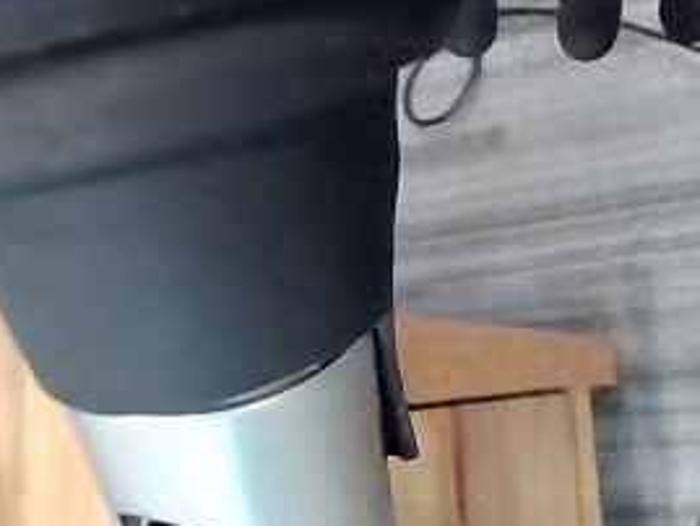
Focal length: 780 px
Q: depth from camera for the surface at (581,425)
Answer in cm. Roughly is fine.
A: Seen from the camera, the surface at (581,425) lies at a depth of 49 centimetres.
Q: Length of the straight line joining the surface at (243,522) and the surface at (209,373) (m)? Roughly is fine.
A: The vector from the surface at (243,522) to the surface at (209,373) has a length of 0.02 metres.
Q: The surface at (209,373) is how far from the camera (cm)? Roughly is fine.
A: In camera coordinates, the surface at (209,373) has a depth of 7 centimetres.
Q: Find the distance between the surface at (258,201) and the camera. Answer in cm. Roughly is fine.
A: In this image, the depth of the surface at (258,201) is roughly 6 centimetres.
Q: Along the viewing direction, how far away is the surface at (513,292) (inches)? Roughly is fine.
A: Relative to the camera, the surface at (513,292) sits at a depth of 24 inches.
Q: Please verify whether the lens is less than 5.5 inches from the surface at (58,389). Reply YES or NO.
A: YES
